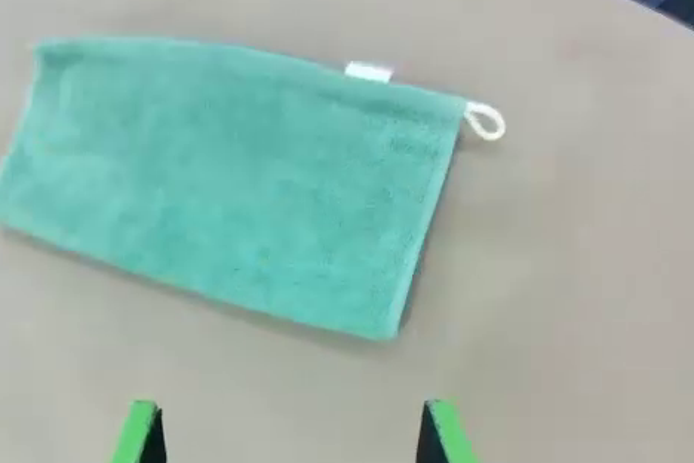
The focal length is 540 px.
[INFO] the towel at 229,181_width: 17.9 cm.
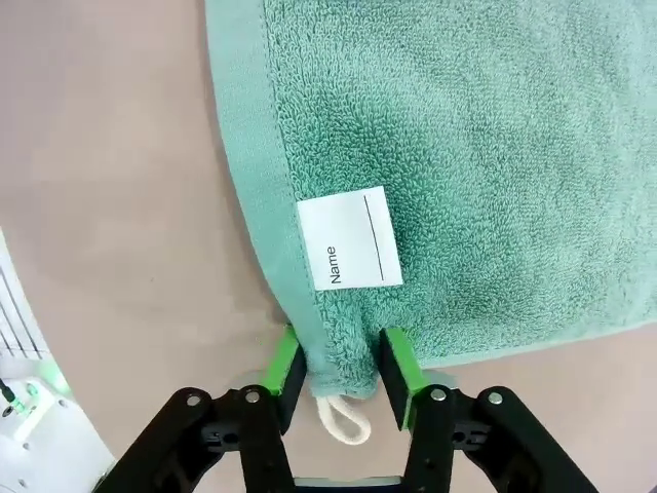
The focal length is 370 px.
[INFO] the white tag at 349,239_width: 3.1 cm.
